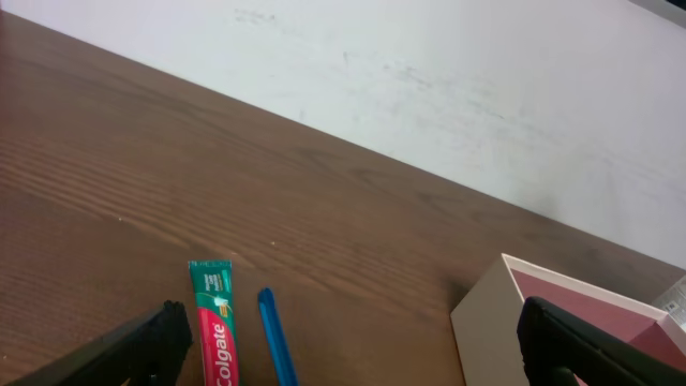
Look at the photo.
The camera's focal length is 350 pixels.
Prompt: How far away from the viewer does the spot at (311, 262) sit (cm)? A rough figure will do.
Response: 35 cm

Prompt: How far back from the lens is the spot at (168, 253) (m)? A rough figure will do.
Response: 0.30 m

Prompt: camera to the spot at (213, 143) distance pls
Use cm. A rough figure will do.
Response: 46 cm

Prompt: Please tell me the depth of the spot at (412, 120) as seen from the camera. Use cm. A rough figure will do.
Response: 60 cm

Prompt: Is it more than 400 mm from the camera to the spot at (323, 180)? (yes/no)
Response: yes

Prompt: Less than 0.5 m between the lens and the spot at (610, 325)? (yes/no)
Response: yes

